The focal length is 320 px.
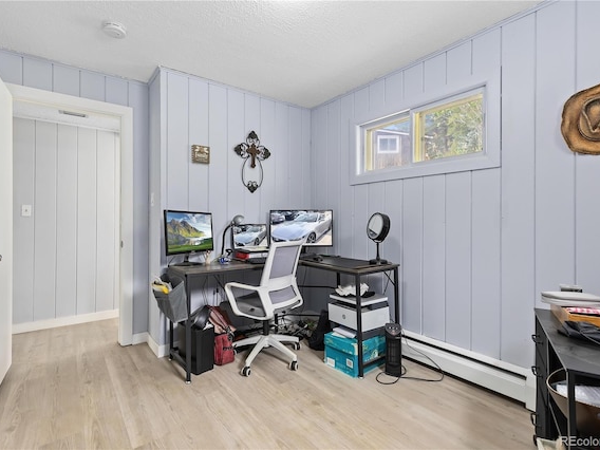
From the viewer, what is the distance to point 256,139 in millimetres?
3265

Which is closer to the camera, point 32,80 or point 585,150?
point 585,150

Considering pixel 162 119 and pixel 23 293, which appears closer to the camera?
pixel 162 119

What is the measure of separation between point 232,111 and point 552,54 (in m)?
2.41

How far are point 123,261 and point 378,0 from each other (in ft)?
8.96

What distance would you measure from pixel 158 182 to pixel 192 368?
1.50 meters

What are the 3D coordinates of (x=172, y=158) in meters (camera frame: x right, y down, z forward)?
(-1.09, -0.56, 2.73)

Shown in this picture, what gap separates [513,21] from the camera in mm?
2041

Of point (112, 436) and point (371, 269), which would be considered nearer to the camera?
point (112, 436)

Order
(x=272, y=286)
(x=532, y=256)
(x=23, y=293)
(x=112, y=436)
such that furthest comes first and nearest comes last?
1. (x=23, y=293)
2. (x=272, y=286)
3. (x=532, y=256)
4. (x=112, y=436)

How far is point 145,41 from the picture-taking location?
2257 millimetres

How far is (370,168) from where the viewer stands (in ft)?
10.2

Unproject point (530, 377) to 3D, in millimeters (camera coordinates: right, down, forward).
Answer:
(1326, 879, 1912)

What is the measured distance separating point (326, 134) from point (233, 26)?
1566mm

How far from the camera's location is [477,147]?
7.58 ft

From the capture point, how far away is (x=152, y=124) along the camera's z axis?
9.33 feet

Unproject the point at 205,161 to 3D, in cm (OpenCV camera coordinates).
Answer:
(-86, -58, 290)

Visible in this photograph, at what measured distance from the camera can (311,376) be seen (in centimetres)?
233

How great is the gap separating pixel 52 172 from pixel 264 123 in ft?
7.47

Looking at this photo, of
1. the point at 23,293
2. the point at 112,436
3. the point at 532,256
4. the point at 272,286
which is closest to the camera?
the point at 112,436

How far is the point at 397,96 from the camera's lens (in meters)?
2.73

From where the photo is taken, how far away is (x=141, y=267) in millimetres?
2873

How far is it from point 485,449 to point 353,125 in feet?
8.48
